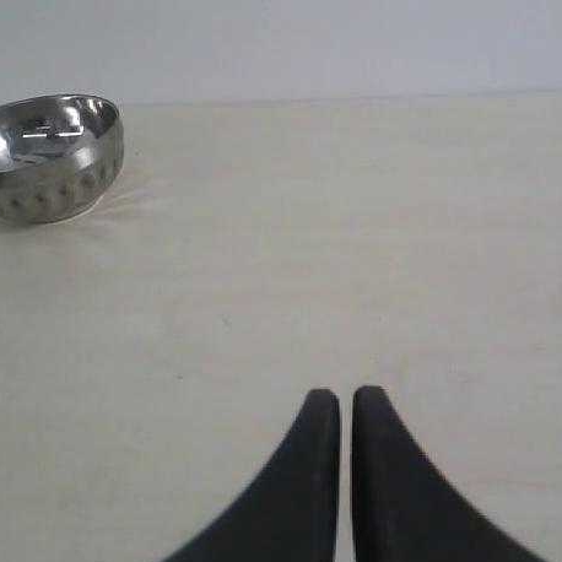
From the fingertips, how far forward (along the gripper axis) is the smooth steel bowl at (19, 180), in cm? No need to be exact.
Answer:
32 cm
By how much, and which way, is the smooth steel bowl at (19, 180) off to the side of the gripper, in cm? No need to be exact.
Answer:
Left 22 cm
